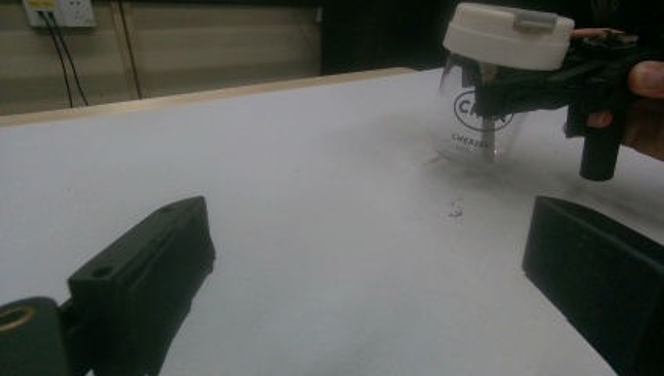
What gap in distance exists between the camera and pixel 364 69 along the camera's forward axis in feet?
5.051

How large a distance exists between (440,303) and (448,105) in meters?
0.156

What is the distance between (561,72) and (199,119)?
0.318 m

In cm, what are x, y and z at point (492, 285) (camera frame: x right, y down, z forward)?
(9.4, 5.7, 19.8)

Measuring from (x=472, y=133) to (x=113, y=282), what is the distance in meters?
0.259

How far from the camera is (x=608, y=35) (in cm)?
23.8

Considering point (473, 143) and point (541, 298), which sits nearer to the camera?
point (541, 298)

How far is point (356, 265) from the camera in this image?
20.2 cm

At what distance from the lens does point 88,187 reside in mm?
240

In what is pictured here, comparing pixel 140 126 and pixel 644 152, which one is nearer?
pixel 644 152

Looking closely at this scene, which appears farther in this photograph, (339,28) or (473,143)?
(339,28)

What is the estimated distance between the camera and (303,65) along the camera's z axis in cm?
179.7

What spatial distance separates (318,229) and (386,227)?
47 millimetres

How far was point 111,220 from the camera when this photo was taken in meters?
0.215

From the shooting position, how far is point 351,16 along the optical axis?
4.861 ft

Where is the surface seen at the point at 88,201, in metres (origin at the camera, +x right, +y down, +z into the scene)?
(-0.165, 0.009, 0.228)

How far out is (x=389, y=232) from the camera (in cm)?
23.0
